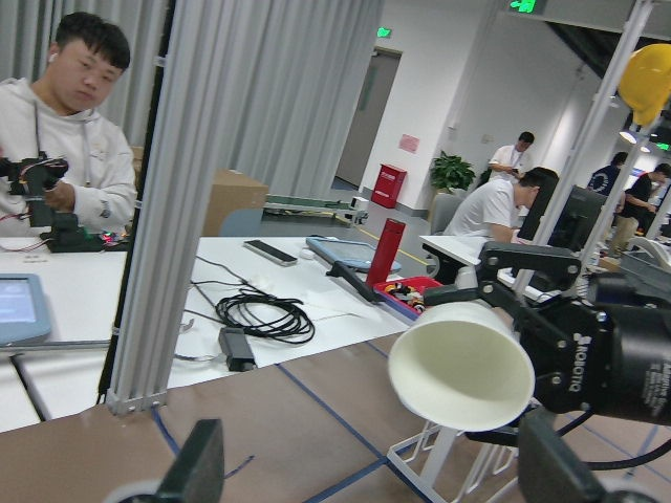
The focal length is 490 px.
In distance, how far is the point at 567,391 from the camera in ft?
1.093

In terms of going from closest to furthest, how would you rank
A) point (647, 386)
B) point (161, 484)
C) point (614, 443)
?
point (161, 484)
point (647, 386)
point (614, 443)

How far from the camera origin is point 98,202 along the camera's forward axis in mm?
1063

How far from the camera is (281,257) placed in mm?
1230

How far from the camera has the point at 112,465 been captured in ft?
1.562

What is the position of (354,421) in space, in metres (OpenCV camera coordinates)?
(0.023, 0.227, 0.657)

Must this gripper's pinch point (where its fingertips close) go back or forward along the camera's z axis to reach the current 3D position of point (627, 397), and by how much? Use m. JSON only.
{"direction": "forward", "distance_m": 0.154}

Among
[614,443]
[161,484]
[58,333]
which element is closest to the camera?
[161,484]

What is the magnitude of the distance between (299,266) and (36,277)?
584mm

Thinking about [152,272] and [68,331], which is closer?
[152,272]

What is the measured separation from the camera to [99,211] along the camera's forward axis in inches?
41.84

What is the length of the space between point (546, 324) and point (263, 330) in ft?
2.131

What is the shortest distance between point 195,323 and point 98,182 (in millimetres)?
501

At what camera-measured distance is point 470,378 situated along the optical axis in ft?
1.010

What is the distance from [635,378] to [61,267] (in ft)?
2.828

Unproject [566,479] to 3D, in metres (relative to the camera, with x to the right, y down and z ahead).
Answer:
(0.055, 0.054, 0.116)

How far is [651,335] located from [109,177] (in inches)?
44.56

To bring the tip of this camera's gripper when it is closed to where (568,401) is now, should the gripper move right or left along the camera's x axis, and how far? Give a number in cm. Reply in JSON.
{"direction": "right", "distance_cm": 14.6}

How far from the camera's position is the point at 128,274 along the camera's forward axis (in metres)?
0.506

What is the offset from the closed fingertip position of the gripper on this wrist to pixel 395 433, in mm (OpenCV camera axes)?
(67, 189, 506)

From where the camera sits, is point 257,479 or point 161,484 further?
point 257,479

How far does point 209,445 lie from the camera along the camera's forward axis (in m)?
0.128

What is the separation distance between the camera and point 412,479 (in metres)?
0.599

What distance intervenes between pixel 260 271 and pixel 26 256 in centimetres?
46.1

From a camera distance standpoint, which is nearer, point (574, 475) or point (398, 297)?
point (574, 475)

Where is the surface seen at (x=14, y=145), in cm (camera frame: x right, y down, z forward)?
(-67.2, -22.5, 100.4)

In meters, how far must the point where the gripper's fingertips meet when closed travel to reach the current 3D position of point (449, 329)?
0.162
